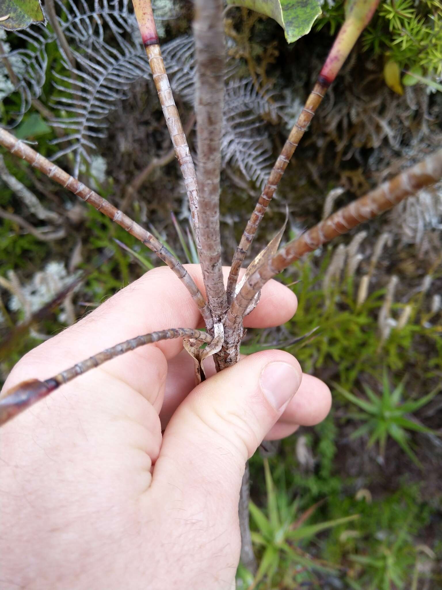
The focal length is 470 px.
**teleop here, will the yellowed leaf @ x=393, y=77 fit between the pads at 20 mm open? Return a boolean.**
True

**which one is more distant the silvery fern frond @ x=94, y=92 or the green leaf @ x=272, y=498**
The green leaf.

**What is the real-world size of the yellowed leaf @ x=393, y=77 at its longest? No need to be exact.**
About 18 mm.

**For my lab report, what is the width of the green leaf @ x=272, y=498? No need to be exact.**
About 7 mm.

